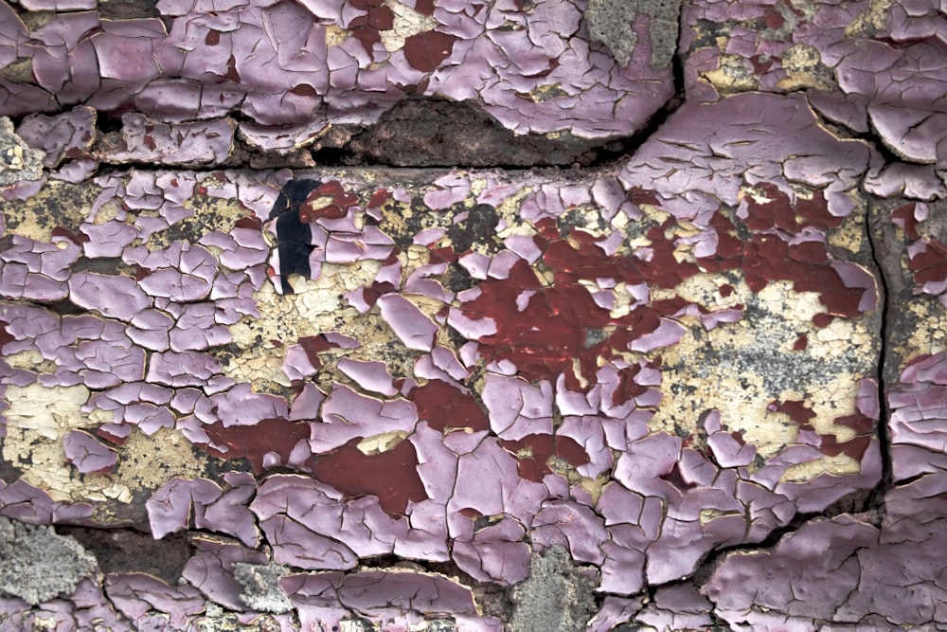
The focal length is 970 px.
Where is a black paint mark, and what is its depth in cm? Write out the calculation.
Location: (293, 230)
Endpoints: (291, 293), (294, 180)
Size in the image = √((294 − 291)² + (293 − 180)²) = 113 px
Real size ≈ 2.1 cm
Distance from the camera = focal length × real size / size in the image = 970 × 2.1 / 113 = 18.0 cm
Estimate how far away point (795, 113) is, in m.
0.18
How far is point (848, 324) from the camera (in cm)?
17.9
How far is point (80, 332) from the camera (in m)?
0.19
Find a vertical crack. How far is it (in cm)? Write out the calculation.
Location: (882, 358)
Endpoints: (870, 207), (882, 514)
Size in the image = √((882 − 870)² + (514 − 207)²) = 307 px
Real size ≈ 5.6 cm
Distance from the camera = focal length × real size / size in the image = 970 × 5.6 / 307 = 17.7 cm
